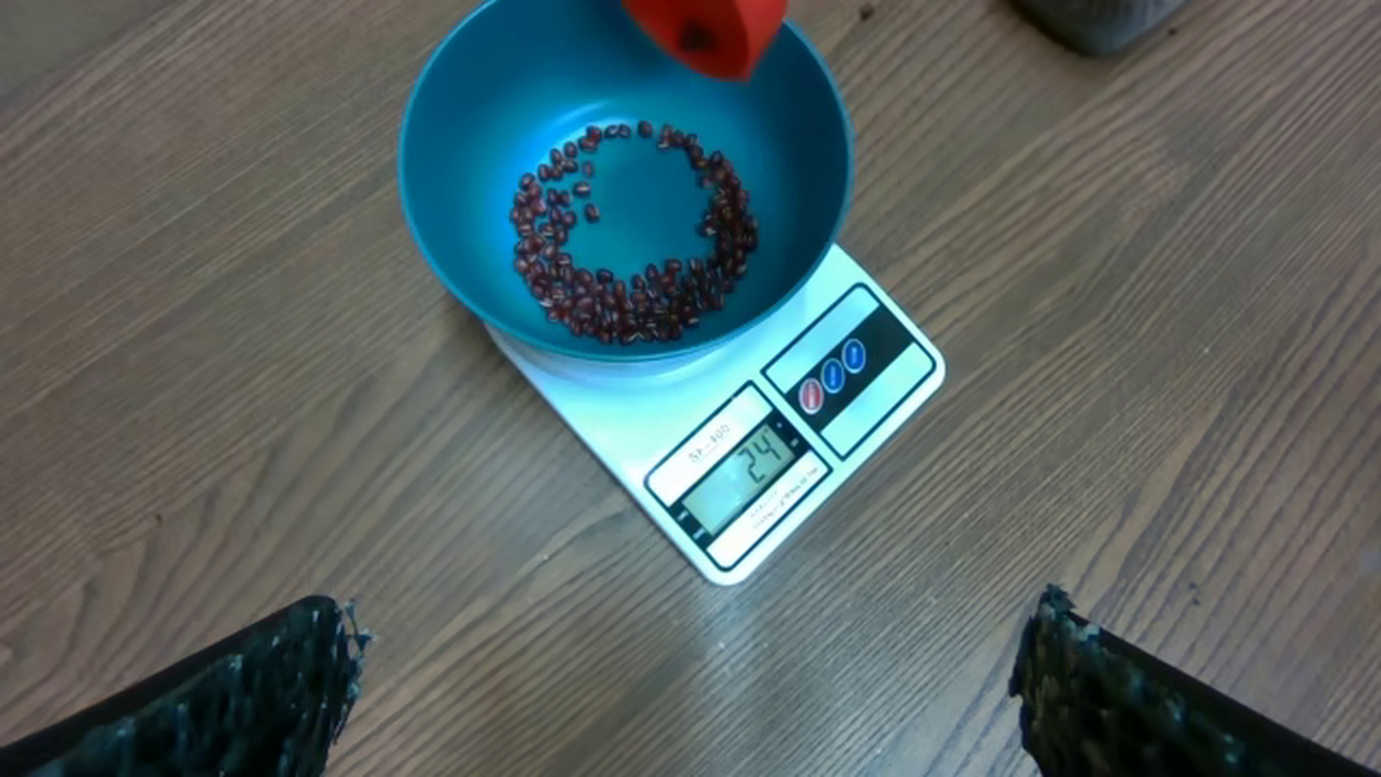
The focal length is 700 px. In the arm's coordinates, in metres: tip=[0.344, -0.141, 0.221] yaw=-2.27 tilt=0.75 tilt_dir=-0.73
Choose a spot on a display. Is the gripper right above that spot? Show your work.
Display: pixel (741, 475)
Spot straight below the gripper: (674, 612)
Offset right in the image ≈ 0.028 m
Offset up in the image ≈ 0.058 m
Image right, in the arm's axes = (cos(yaw), sin(yaw)) = (cos(-2.27), sin(-2.27)) = (-0.644, -0.765)
Image up, in the arm's axes = (-sin(yaw), cos(yaw)) = (0.765, -0.644)
Move = offset right * image right + offset up * image up = 0.028 * (-0.644, -0.765) + 0.058 * (0.765, -0.644) = (0.026, -0.059) m
New position = tip + move = (0.344, -0.141) + (0.026, -0.059) = (0.370, -0.200) m
Length of the move = sqrt(0.026^2 + (-0.059)^2) = 0.064 m
Lined up (within 0.02 m)? 0.064 >= 0.02, so no
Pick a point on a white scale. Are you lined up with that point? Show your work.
White scale: pixel (730, 430)
Spot straight below the gripper: (674, 612)
Offset right in the image ≈ 0.024 m
Offset up in the image ≈ 0.077 m
Image right, in the arm's axes = (cos(yaw), sin(yaw)) = (cos(-2.27), sin(-2.27)) = (-0.644, -0.765)
Image up, in the arm's axes = (-sin(yaw), cos(yaw)) = (0.765, -0.644)
Move = offset right * image right + offset up * image up = 0.024 * (-0.644, -0.765) + 0.077 * (0.765, -0.644) = (0.043, -0.068) m
New position = tip + move = (0.344, -0.141) + (0.043, -0.068) = (0.387, -0.209) m
Length of the move = sqrt(0.043^2 + (-0.068)^2) = 0.080 m
Lined up (within 0.02 m)? 0.080 >= 0.02, so no
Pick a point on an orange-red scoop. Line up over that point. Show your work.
Orange-red scoop: pixel (706, 44)
Spot straight below the gripper: (674, 612)
Offset right in the image ≈ 0.008 m
Offset up in the image ≈ 0.183 m
Image right, in the arm's axes = (cos(yaw), sin(yaw)) = (cos(-2.27), sin(-2.27)) = (-0.644, -0.765)
Image up, in the arm's axes = (-sin(yaw), cos(yaw)) = (0.765, -0.644)
Move = offset right * image right + offset up * image up = 0.008 * (-0.644, -0.765) + 0.183 * (0.765, -0.644) = (0.135, -0.124) m
New position = tip + move = (0.344, -0.141) + (0.135, -0.124) = (0.479, -0.265) m
Length of the move = sqrt(0.135^2 + (-0.124)^2) = 0.183 m
Already lined up (within 0.02 m)? 0.183 >= 0.02, so no
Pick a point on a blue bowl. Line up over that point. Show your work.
Blue bowl: pixel (544, 67)
Spot straight below the gripper: (674, 612)
Offset right in the image ≈ -0.059 m
Offset up in the image ≈ 0.222 m
Image right, in the arm's axes = (cos(yaw), sin(yaw)) = (cos(-2.27), sin(-2.27)) = (-0.644, -0.765)
Image up, in the arm's axes = (-sin(yaw), cos(yaw)) = (0.765, -0.644)
Move = offset right * image right + offset up * image up = -0.059 * (-0.644, -0.765) + 0.222 * (0.765, -0.644) = (0.208, -0.098) m
New position = tip + move = (0.344, -0.141) + (0.208, -0.098) = (0.552, -0.239) m
Length of the move = sqrt(0.208^2 + (-0.098)^2) = 0.230 m
Already lined up (within 0.02 m)? 0.230 >= 0.02, so no
